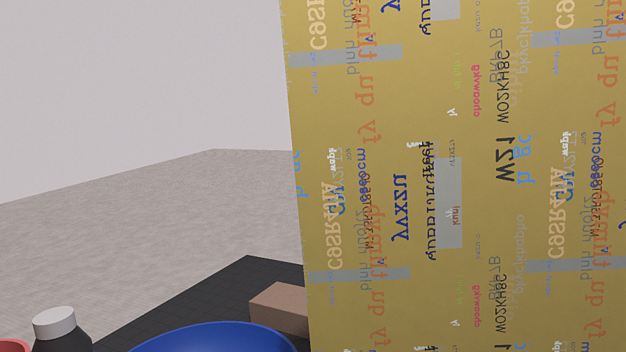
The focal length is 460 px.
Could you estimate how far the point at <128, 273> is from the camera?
Roughly 240.5 centimetres

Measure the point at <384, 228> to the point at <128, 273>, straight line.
Roughly 242.8 centimetres

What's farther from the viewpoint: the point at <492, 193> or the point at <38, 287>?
The point at <38, 287>

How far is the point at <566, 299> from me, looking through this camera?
Roughly 24.6 centimetres

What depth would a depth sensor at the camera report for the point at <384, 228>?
Roughly 24.3 centimetres

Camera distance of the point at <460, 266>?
Roughly 24.5 centimetres

